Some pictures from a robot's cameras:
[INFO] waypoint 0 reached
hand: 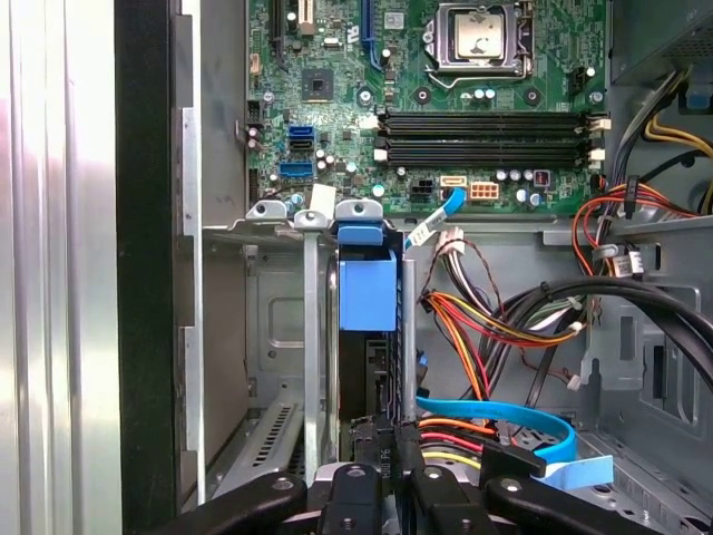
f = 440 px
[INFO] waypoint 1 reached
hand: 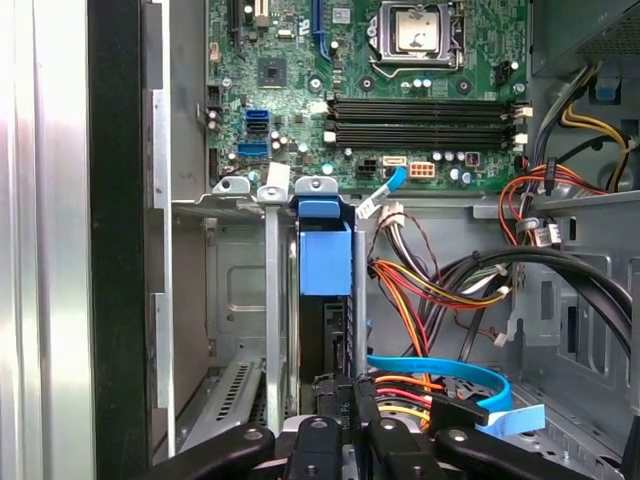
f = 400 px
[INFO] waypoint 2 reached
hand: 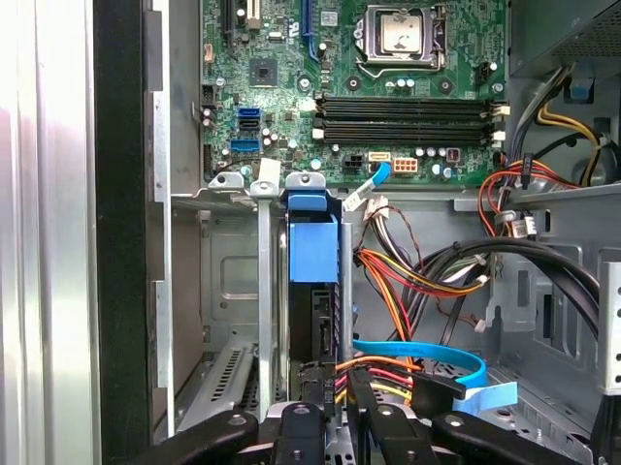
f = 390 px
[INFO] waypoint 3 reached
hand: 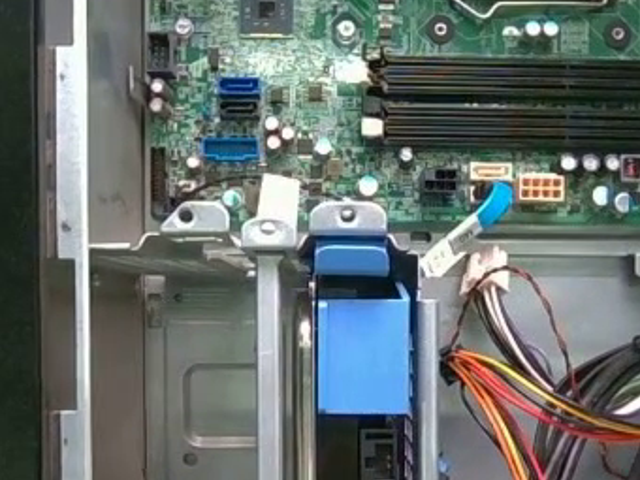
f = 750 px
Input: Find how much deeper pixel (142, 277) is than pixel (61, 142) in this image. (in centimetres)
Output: about 15.6 cm
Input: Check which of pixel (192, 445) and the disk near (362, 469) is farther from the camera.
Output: pixel (192, 445)
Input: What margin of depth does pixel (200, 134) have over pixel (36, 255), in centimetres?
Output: about 16.3 cm
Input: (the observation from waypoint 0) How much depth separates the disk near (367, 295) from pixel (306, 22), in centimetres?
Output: about 12.6 cm
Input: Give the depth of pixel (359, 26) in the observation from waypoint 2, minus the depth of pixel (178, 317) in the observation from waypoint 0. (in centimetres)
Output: 15.5 cm
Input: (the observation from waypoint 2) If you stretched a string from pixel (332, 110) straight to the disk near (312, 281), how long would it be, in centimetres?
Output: about 17.9 cm
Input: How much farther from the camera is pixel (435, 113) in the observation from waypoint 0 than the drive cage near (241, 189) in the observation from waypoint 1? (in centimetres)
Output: 14.2 cm
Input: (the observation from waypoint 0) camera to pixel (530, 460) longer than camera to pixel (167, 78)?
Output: nope
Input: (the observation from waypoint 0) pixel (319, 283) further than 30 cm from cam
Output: nope
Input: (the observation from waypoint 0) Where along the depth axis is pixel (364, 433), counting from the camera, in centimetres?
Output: about 15.6 cm
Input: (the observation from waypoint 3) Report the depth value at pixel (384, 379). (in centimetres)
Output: about 16.9 cm
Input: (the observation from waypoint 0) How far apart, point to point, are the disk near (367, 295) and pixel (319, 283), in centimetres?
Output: about 2.0 cm
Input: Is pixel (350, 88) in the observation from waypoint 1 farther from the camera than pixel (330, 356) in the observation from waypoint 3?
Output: yep
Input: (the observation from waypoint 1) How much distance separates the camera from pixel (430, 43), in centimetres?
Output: about 30.1 cm
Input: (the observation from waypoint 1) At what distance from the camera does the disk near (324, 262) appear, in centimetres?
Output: about 16.3 cm
